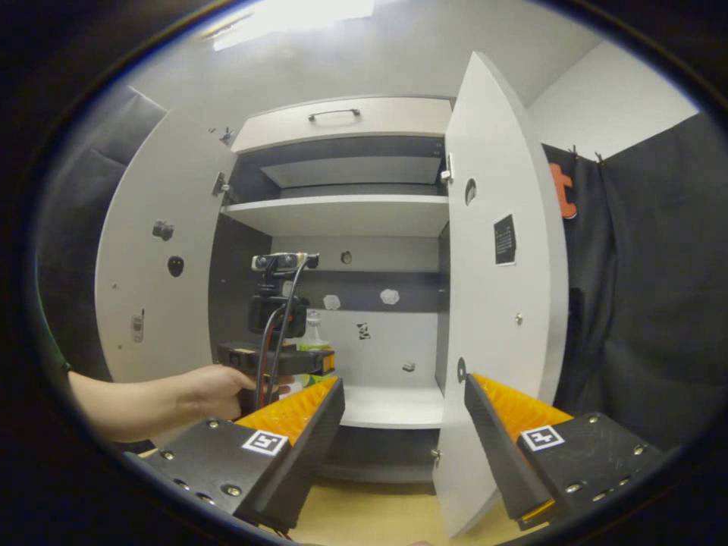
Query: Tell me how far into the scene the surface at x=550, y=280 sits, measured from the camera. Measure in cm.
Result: 10.9 centimeters.
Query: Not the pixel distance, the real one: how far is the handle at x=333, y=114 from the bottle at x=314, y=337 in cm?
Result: 56.6 centimeters.
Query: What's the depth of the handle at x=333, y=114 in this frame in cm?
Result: 44.4 centimeters.
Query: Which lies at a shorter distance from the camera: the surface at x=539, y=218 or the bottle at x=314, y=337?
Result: The surface at x=539, y=218.
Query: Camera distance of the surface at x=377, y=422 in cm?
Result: 39.3 centimeters.
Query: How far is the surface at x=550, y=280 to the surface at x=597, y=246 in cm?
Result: 96.9 centimeters.
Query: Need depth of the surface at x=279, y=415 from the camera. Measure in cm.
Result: 9.5 centimeters.
